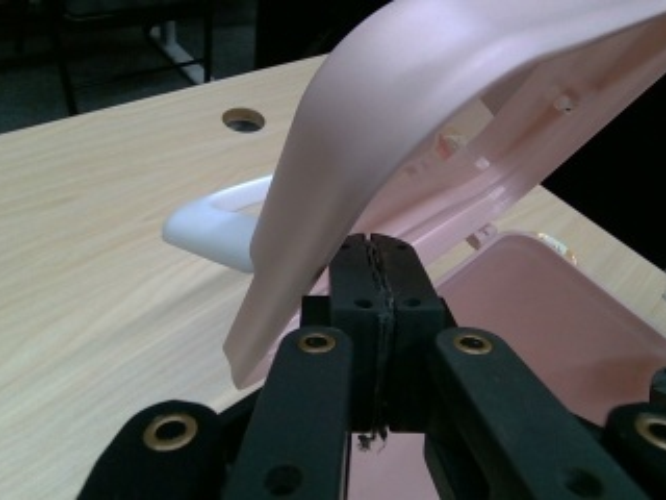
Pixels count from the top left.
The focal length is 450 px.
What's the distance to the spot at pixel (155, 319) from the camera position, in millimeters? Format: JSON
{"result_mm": 337}
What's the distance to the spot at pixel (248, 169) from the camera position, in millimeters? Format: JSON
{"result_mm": 470}
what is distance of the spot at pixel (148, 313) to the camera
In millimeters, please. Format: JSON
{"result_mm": 339}
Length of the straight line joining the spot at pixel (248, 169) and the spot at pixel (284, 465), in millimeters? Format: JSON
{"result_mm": 441}
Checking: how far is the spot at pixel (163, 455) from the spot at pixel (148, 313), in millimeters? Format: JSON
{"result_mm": 310}
